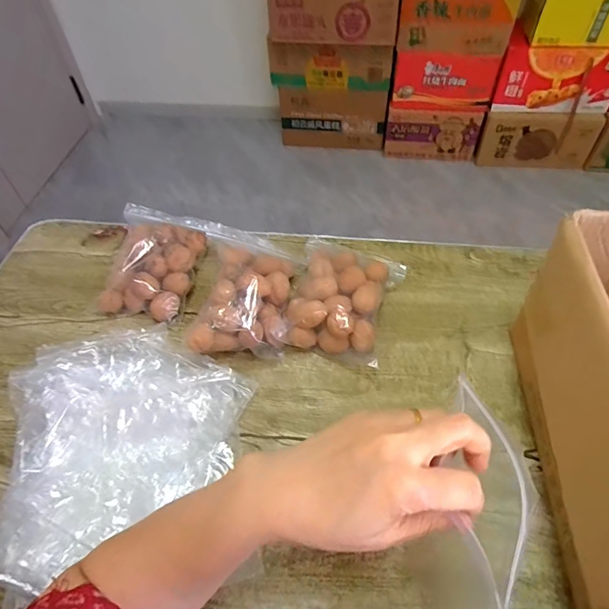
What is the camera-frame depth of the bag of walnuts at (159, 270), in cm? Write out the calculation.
Edges: (145, 207), (112, 315)
Physical size across the line of sight ≈ 15.6 cm
Apparent size = √((145 − 112)² + (315 − 207)²) = 113 px
Focal length ≈ 440 px
Distance = focal length × physical size / apparent size = 440 × 15.6 / 113 = 60.7 cm
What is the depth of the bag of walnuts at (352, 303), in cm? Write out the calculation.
Edges: (359, 252), (328, 358)
Physical size across the line of sight ≈ 14.4 cm
Apparent size = √((359 − 328)² + (358 − 252)²) = 110 px
Distance = focal length × physical size / apparent size = 440 × 14.4 / 110 = 57.6 cm
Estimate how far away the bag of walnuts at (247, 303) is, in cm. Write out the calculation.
Edges: (222, 240), (222, 353)
Physical size across the line of sight ≈ 14.5 cm
Apparent size = 353 − 240 = 113 px
Distance = focal length × physical size / apparent size = 440 × 14.5 / 113 = 56.5 cm
